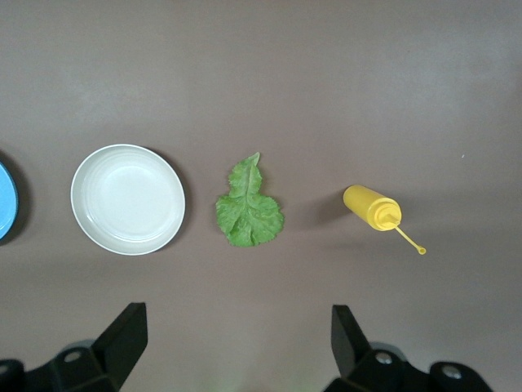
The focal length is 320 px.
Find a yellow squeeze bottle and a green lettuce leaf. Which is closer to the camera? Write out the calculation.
Yellow squeeze bottle: pixel (376, 208), depth ≈ 43.1 cm
Green lettuce leaf: pixel (250, 220), depth ≈ 56.7 cm
Depths: 43.1 < 56.7
Answer: yellow squeeze bottle
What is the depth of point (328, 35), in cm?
51.8
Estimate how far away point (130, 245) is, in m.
0.573
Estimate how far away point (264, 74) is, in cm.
53.0
